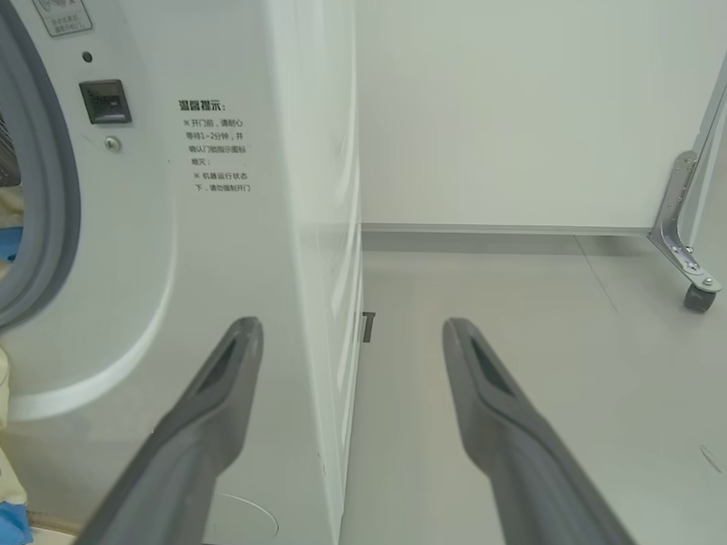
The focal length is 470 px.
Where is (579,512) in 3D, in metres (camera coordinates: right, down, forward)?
(0.031, 0.035, 0.065)

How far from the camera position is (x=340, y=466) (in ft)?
1.45

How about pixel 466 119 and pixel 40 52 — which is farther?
pixel 466 119

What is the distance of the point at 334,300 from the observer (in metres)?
0.39

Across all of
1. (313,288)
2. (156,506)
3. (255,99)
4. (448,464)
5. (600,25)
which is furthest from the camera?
(600,25)

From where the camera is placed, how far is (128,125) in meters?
0.23

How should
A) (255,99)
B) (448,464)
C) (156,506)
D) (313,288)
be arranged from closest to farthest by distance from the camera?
(156,506) → (255,99) → (313,288) → (448,464)

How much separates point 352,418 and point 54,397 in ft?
1.22

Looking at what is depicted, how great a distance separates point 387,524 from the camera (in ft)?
1.58

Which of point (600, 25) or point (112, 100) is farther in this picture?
point (600, 25)

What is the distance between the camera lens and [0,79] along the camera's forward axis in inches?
8.51

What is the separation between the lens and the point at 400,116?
0.84 metres

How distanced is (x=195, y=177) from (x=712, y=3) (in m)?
0.86

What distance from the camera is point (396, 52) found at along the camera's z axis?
0.79 meters

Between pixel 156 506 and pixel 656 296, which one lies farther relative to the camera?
pixel 656 296

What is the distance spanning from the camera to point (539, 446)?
7.7 centimetres

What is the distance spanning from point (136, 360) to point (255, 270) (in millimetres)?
114

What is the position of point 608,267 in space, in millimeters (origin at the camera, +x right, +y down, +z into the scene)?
(490, -8, 964)

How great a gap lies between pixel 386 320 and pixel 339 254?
0.40 meters

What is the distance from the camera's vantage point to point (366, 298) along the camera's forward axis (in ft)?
2.90

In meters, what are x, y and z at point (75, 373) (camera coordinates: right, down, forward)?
(-0.208, 0.072, 0.318)

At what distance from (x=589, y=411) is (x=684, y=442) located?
0.11m

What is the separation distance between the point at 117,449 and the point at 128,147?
240 mm
